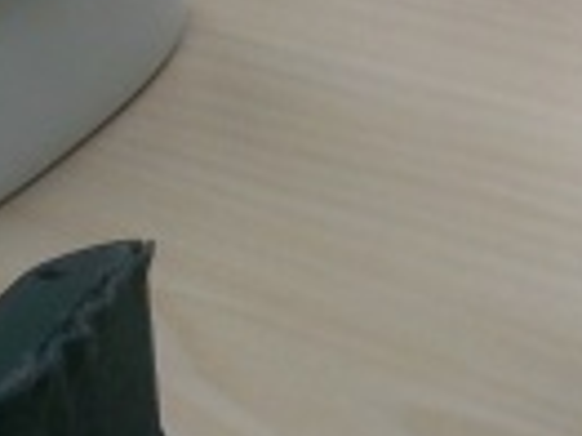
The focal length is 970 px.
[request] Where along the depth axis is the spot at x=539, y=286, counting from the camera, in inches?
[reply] 9.8 in.
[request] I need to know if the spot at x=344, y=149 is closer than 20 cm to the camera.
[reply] Nope.
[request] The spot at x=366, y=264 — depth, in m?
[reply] 0.264 m.
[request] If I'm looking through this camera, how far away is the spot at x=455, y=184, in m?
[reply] 0.281 m.
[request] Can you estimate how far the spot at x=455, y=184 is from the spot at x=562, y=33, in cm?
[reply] 8.4 cm.
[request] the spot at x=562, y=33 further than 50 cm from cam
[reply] Nope.
